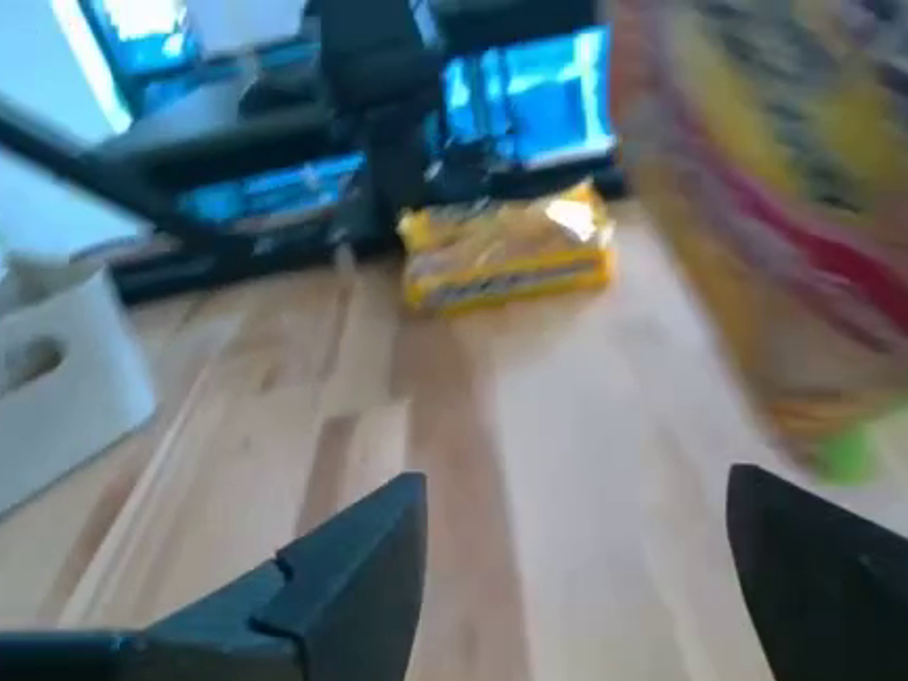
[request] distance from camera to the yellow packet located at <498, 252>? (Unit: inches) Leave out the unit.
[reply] 15.8
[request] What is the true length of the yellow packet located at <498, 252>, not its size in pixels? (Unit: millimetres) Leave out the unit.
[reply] 124
